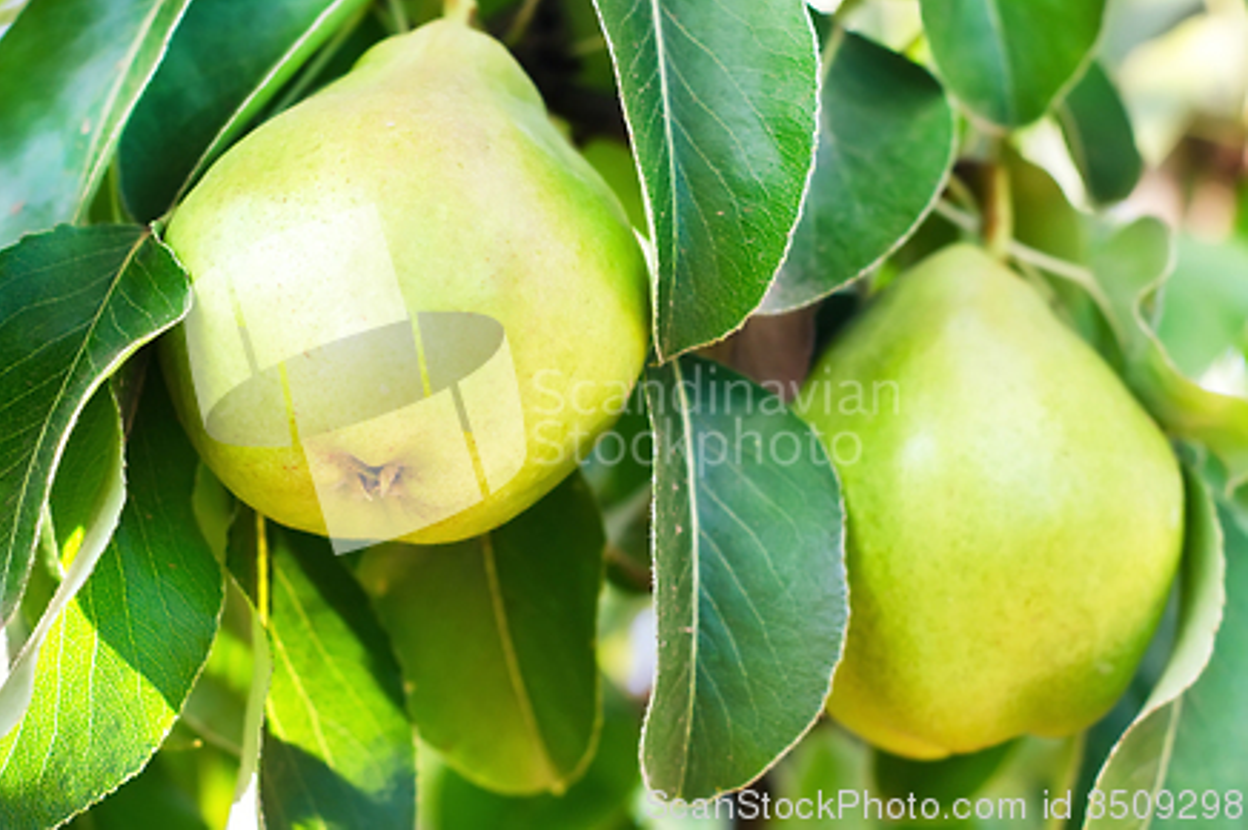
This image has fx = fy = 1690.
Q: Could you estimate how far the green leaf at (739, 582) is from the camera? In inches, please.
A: Approx. 10.8 in
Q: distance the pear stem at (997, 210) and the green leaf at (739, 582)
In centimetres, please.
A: Approx. 12.1 cm
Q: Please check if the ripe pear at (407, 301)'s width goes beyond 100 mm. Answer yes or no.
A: No
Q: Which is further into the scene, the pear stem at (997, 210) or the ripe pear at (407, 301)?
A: The pear stem
